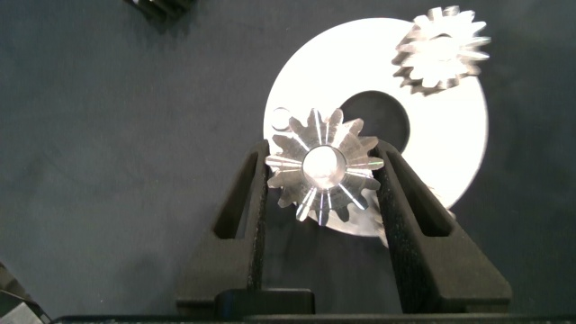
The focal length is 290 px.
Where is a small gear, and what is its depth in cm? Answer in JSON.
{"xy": [322, 166], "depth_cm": 10.0}
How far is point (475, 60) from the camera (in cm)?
15.6
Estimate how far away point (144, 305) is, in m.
0.23
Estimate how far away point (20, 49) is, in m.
0.22
